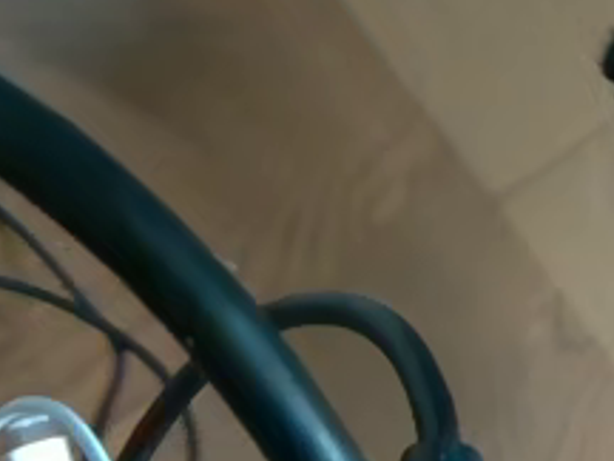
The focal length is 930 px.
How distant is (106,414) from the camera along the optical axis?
0.42 metres

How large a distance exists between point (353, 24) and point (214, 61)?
0.30m

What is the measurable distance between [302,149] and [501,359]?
24.0 cm

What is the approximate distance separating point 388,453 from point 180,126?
23.8 cm

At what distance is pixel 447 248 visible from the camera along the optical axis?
802 millimetres

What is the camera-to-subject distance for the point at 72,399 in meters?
0.41

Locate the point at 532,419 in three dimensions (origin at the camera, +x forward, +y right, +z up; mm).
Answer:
(732, 183, -153)

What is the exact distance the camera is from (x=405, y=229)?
2.489 feet

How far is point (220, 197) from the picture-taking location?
1.911ft

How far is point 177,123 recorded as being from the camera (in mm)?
594

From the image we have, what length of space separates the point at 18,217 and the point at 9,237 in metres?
0.01

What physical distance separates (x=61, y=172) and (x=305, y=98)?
705 millimetres

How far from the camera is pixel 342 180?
0.72 m

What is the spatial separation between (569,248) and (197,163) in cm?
50.7

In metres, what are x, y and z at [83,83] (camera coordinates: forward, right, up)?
(0.544, -0.123, 0.083)

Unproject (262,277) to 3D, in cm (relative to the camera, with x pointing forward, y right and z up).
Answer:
(56.7, -2.4, -2.8)

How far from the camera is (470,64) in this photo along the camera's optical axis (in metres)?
0.93

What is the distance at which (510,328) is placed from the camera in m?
0.80
